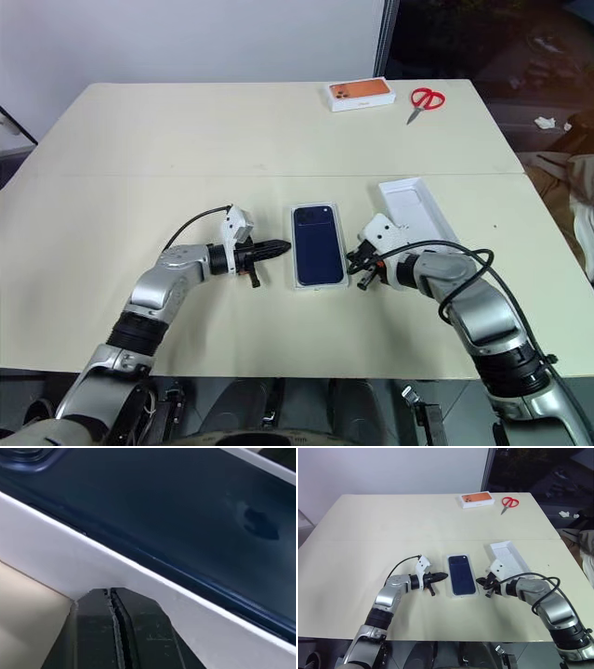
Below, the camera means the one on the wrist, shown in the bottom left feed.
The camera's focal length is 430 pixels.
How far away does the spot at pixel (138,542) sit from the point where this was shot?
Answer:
10.2 cm
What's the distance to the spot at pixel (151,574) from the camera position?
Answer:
9.4 cm
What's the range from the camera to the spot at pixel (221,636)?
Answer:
9.9 cm
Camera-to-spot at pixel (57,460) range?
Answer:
11.0 cm
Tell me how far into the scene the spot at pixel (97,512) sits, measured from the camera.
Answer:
10.4 cm
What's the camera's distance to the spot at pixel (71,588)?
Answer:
10.2 cm
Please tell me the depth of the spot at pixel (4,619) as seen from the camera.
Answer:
9.6 cm
